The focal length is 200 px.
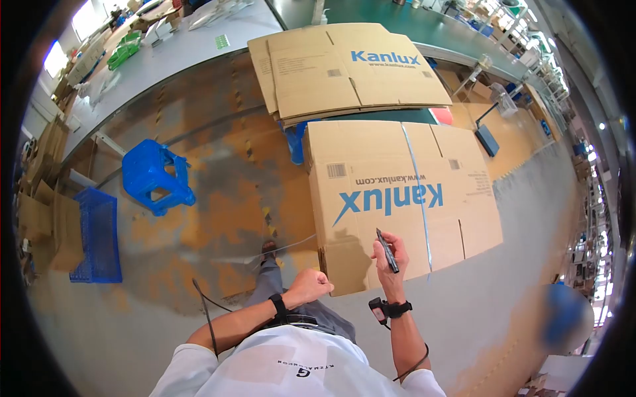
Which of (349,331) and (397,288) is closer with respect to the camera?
(397,288)

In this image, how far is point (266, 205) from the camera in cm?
142.3

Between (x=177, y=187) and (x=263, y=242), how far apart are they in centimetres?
72.0

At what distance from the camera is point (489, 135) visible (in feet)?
6.75

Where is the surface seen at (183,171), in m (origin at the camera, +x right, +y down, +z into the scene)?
(-1.001, -0.224, 1.195)

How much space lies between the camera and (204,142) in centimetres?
146.5

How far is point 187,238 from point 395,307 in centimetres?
139.9

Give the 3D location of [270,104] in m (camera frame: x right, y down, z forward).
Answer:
(-0.187, -0.347, 0.645)

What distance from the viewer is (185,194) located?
117.8 centimetres

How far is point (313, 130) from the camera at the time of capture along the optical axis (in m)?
0.61

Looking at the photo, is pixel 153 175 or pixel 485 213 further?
pixel 153 175

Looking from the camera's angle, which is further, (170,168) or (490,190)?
(170,168)

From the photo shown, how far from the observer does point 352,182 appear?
1.902ft

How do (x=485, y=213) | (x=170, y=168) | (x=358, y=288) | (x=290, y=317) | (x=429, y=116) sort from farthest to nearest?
1. (x=170, y=168)
2. (x=429, y=116)
3. (x=485, y=213)
4. (x=358, y=288)
5. (x=290, y=317)

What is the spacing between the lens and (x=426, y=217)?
22.80 inches

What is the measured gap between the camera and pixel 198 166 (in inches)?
55.46

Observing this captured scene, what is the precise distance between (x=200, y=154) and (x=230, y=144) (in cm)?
27.3

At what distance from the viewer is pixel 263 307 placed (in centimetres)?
37.5

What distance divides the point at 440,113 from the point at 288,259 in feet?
5.20

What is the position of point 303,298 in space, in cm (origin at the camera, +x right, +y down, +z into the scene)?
(-4.6, 21.4, 41.9)

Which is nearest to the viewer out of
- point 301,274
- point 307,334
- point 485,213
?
point 307,334

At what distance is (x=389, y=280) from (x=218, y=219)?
1.27 m

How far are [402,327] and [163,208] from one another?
1.52m
